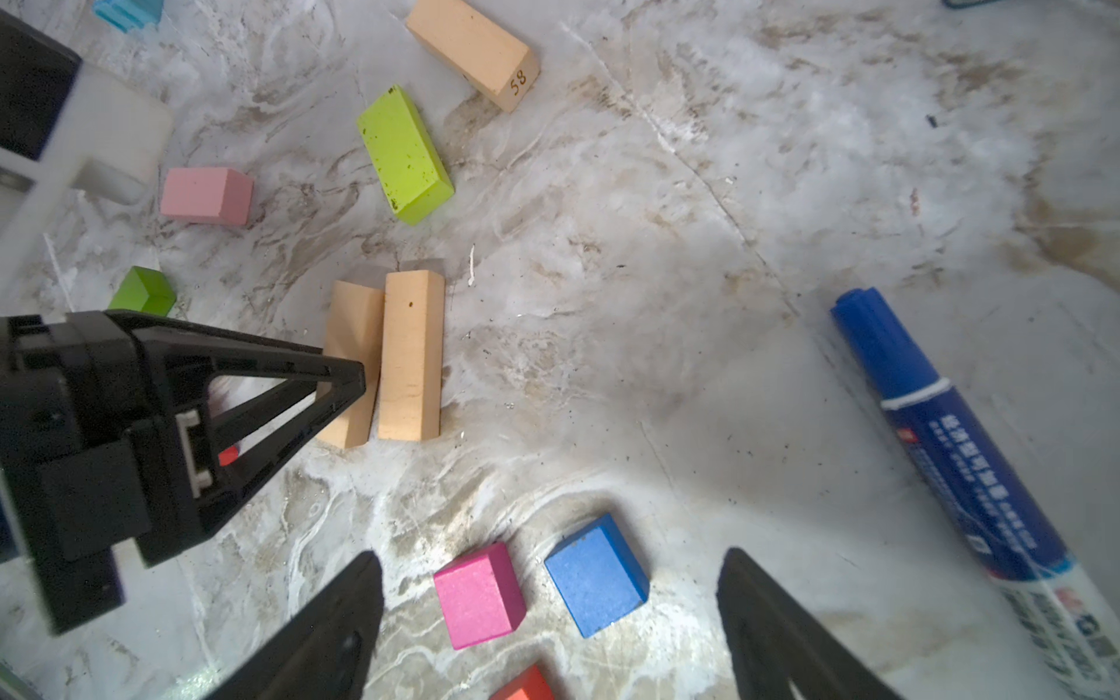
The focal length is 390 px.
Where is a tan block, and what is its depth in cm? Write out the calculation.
Pixel: (410, 358)
Opposite edges: (382, 353), (442, 356)
Size in the image = sqrt((442 - 382)^2 + (356 - 353)^2) = 60 px
Actual size ≈ 2.8 cm
Distance = focal length * actual size / size in the image = 390 * 2.8 / 60 = 18.2 cm
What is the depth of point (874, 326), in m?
0.127
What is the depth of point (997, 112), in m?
0.134
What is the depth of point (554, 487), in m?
0.172
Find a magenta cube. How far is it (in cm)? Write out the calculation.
Pixel: (476, 581)
Opposite edges: (441, 608), (517, 583)
Size in the image = sqrt((517 - 441)^2 + (608 - 583)^2) = 80 px
Actual size ≈ 3.3 cm
Distance = focal length * actual size / size in the image = 390 * 3.3 / 80 = 16.1 cm
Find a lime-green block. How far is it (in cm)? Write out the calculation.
Pixel: (417, 188)
Opposite edges: (376, 101), (430, 213)
Size in the image = sqrt((430 - 376)^2 + (213 - 101)^2) = 124 px
Actual size ≈ 6.3 cm
Distance = focal length * actual size / size in the image = 390 * 6.3 / 124 = 19.8 cm
